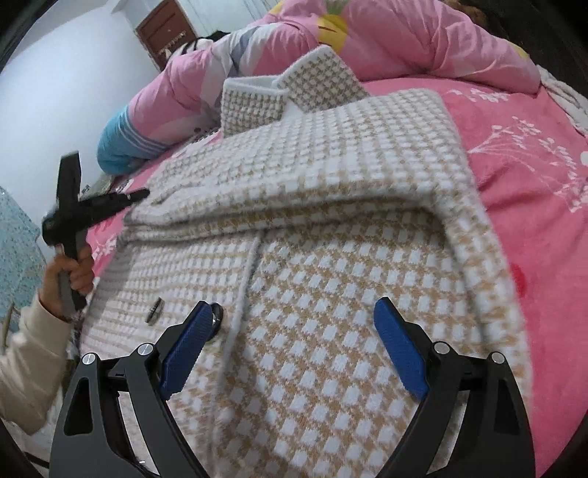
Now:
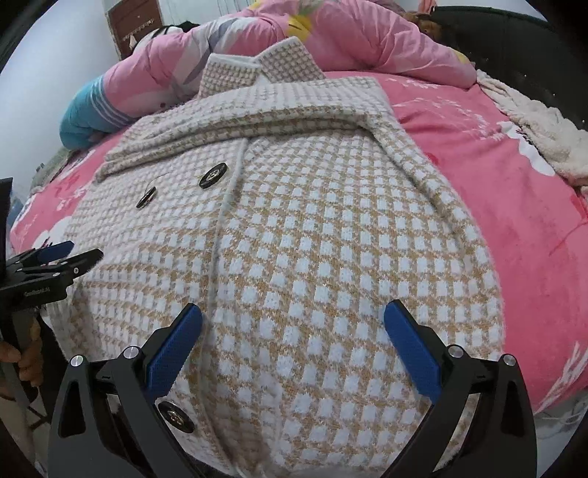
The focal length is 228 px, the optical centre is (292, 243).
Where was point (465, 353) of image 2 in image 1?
on the gripper
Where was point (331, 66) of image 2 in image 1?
[379, 74]
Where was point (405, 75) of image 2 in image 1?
[465, 80]
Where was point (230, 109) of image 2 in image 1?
[240, 179]
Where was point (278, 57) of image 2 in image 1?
[306, 77]
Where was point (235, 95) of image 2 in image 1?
[252, 146]
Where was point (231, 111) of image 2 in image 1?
[239, 186]
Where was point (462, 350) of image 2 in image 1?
on the gripper
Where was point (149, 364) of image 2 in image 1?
on the gripper
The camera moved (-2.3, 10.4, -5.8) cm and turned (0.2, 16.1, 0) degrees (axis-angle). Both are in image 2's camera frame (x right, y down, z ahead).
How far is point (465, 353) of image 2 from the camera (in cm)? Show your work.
Match in image 1: it moves with the camera, so can't triangulate
Depth ≈ 5.9 cm
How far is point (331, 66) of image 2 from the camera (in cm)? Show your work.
Match in image 1: (379, 74)
Lens distortion: too large to triangulate
Depth ≈ 46.4 cm
